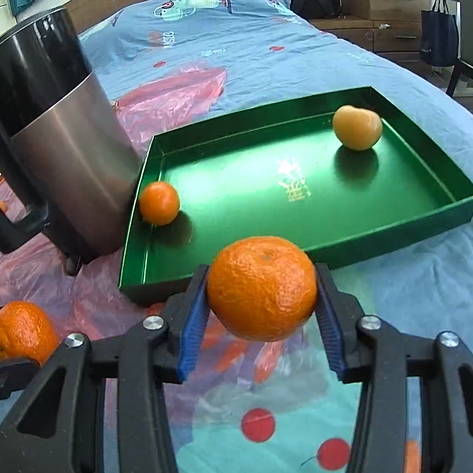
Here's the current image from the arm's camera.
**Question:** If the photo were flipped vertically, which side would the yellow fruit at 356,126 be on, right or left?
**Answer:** right

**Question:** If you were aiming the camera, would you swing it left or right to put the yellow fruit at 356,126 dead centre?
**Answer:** right

